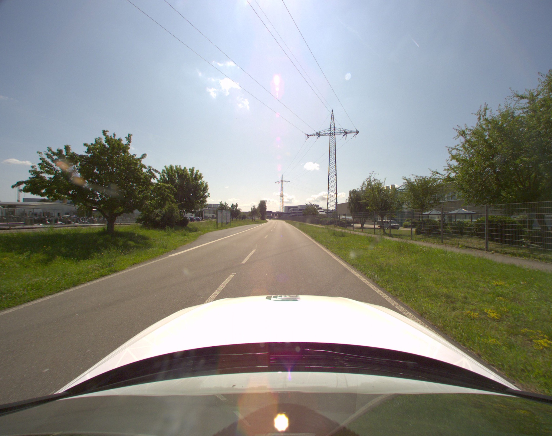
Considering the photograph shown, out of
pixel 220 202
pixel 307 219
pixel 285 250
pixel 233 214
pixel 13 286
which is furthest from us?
pixel 233 214

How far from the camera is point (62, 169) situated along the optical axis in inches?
416

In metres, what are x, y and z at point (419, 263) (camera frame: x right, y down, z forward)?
(4.28, 1.42, 6.34)

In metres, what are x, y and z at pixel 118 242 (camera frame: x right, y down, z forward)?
(-8.38, 1.33, 10.75)

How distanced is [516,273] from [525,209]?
6.61 m

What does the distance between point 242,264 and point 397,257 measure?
5.71 metres

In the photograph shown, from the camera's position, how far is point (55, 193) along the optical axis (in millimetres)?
10232

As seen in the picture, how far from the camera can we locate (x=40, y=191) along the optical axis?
30.1ft

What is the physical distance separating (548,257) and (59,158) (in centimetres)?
2111

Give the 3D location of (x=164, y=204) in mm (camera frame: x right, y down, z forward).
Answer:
(-6965, -729, 12465)

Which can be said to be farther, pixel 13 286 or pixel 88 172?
pixel 88 172

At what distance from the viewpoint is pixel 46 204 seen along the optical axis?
61.8 m

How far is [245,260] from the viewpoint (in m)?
7.42

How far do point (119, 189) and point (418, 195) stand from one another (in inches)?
762

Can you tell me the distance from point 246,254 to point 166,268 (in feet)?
10.4

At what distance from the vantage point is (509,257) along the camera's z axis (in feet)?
25.3

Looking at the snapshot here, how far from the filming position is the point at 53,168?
10.3 meters

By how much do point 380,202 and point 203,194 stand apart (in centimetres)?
1964

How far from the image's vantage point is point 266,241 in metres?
13.8

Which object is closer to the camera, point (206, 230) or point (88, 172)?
point (88, 172)

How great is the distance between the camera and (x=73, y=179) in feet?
31.2

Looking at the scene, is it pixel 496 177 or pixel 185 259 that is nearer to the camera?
pixel 185 259

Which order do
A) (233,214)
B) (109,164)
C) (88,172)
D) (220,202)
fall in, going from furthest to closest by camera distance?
(233,214), (220,202), (109,164), (88,172)
